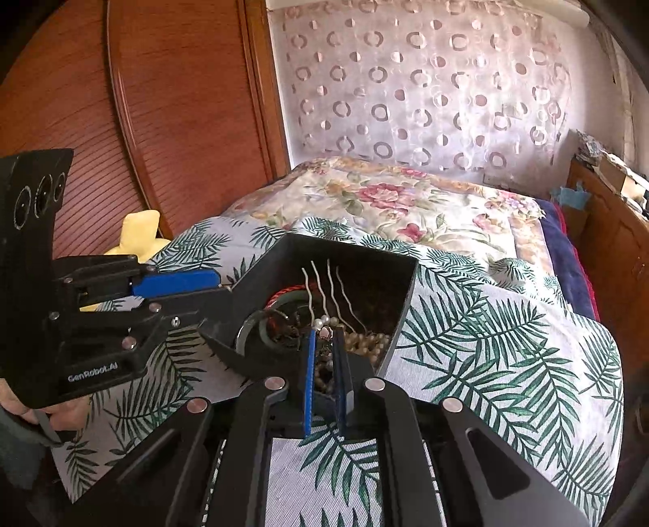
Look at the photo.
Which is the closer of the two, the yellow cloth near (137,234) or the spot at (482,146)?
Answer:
yellow cloth near (137,234)
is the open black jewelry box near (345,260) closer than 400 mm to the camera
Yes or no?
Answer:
yes
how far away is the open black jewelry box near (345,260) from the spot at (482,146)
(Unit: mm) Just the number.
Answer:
1903
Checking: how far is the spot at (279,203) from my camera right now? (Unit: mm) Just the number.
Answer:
966
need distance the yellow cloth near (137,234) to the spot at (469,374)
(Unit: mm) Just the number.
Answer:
718
